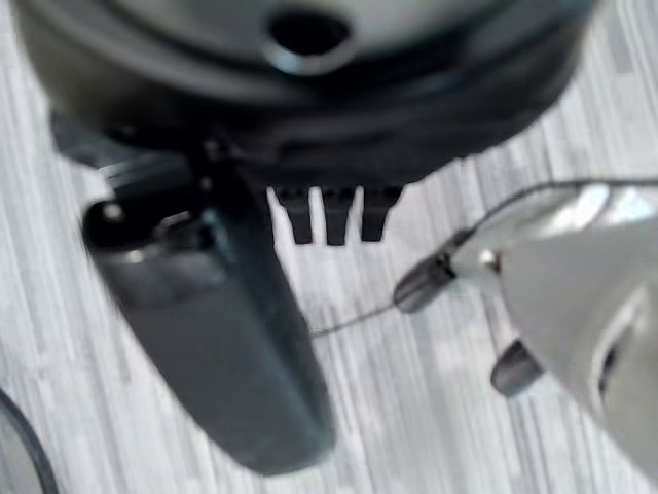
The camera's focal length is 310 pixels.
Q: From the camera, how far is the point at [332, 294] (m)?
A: The point at [332, 294] sits about 0.629 metres away.
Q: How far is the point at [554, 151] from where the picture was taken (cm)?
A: The point at [554, 151] sits about 56.2 centimetres away.
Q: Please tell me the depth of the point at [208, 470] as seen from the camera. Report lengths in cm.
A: About 65.0 centimetres.
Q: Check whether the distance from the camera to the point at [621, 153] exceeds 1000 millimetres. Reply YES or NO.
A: NO
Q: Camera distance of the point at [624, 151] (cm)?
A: 54.8 centimetres.
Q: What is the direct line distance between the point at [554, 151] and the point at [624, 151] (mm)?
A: Roughly 119 millimetres in a straight line.
